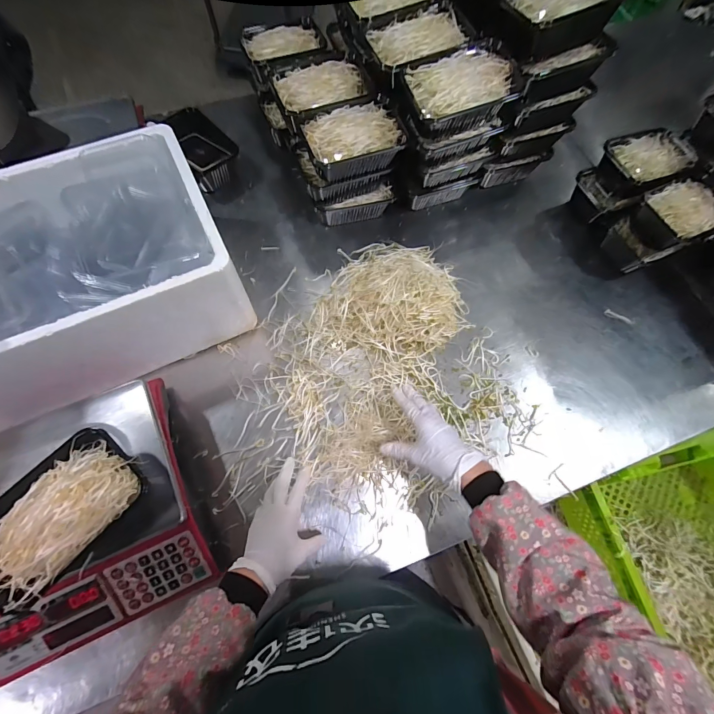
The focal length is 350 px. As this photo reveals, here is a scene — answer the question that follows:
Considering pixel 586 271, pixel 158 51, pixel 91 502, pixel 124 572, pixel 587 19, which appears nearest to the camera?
pixel 91 502

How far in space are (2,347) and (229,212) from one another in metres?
0.490

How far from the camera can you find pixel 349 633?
1.007 ft

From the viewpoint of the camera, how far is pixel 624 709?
0.834ft

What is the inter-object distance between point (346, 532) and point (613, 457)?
488mm

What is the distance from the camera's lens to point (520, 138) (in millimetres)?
736

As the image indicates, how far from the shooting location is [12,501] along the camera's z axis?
0.386 metres

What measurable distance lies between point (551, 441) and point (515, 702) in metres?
0.454

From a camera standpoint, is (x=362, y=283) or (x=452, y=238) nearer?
(x=362, y=283)

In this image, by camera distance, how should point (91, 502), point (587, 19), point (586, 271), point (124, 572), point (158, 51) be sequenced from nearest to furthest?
point (91, 502), point (124, 572), point (587, 19), point (586, 271), point (158, 51)

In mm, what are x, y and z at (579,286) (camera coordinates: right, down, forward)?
(465, -146, 758)

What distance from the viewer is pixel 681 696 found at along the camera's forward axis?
0.260 m

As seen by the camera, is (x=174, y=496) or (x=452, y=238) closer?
(x=174, y=496)

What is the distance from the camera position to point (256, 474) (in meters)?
0.573

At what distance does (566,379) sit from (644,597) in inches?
15.36

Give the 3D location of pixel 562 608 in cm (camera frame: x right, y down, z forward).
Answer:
(19.4, 23.9, 33.4)

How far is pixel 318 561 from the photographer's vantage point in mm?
535

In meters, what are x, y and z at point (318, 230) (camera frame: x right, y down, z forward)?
(-0.085, -0.273, 0.768)

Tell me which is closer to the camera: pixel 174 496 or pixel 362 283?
pixel 174 496

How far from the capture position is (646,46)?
115.1cm

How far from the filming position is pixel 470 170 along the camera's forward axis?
747 mm

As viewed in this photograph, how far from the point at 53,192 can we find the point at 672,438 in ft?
3.742

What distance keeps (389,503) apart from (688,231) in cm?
72.5
